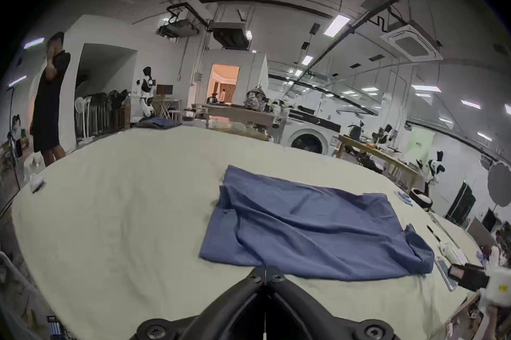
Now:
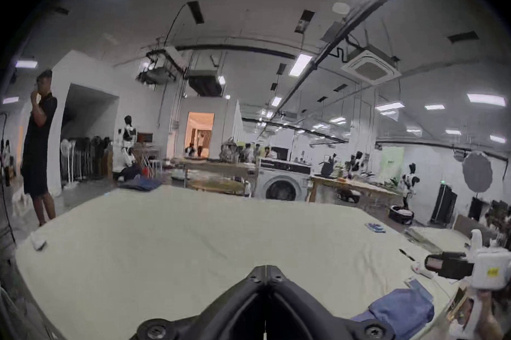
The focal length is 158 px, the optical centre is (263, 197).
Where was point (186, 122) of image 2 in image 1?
[209, 75]
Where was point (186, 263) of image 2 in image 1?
[200, 192]
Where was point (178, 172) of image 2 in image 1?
[199, 122]
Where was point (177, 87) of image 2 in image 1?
[201, 39]
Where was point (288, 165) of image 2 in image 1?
[318, 119]
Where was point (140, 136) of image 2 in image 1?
[159, 88]
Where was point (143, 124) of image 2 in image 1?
[163, 77]
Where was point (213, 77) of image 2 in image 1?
[240, 30]
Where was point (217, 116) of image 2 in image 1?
[243, 70]
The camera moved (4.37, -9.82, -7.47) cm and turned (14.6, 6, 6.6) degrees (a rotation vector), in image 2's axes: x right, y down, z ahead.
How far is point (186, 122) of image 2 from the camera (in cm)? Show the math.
Same point in image 1: (209, 75)
Lens distortion: too large to triangulate
Depth by eye: about 559.3 cm
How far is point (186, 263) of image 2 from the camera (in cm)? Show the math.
Same point in image 1: (200, 192)
Lens distortion: too large to triangulate
Depth by eye: about 40.1 cm
